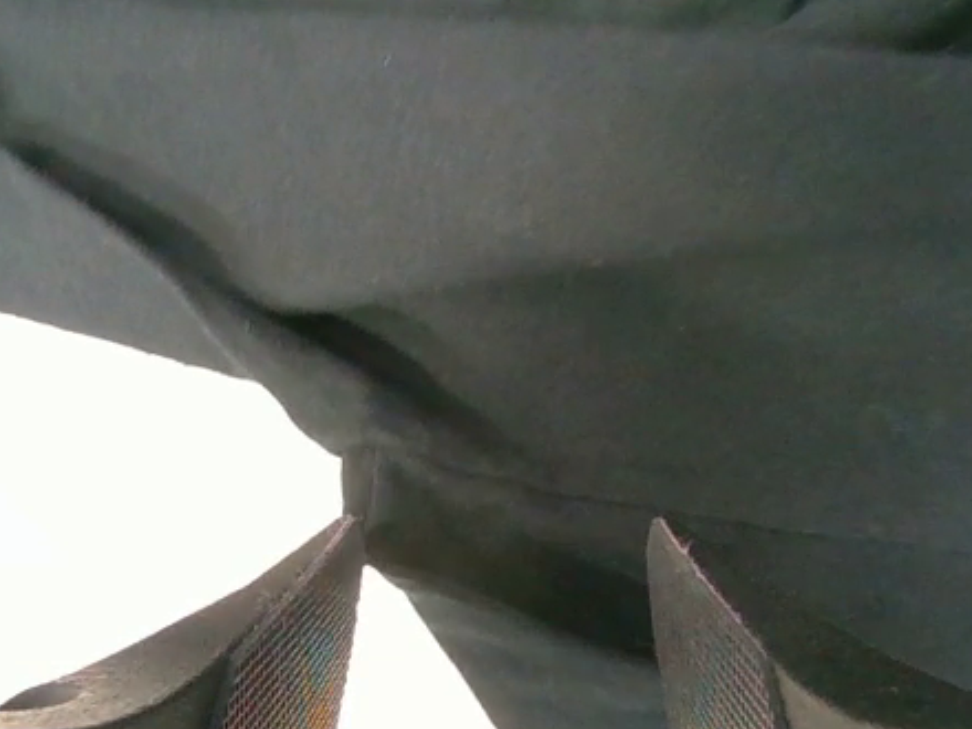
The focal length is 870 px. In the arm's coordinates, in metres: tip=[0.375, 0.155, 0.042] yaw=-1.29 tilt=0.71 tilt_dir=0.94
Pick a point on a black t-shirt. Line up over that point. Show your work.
Black t-shirt: pixel (688, 215)
Where the gripper would land: (570, 478)
Offset right in the picture ≈ 0.023 m
Offset up in the picture ≈ 0.053 m
Picture right, in the arm's axes = (cos(yaw), sin(yaw)) = (cos(-1.29), sin(-1.29)) = (0.277, -0.961)
Picture up, in the arm's axes = (-sin(yaw), cos(yaw)) = (0.961, 0.277)
Move = offset right × picture right + offset up × picture up = 0.023 × (0.277, -0.961) + 0.053 × (0.961, 0.277) = (0.057, -0.007) m
Goal = tip + move = (0.375, 0.155) + (0.057, -0.007) = (0.432, 0.148) m
Distance to move = √(0.057² + (-0.007)²) = 0.057 m
Lined up already (within 0.02 m)? 0.057 ≥ 0.02, so no
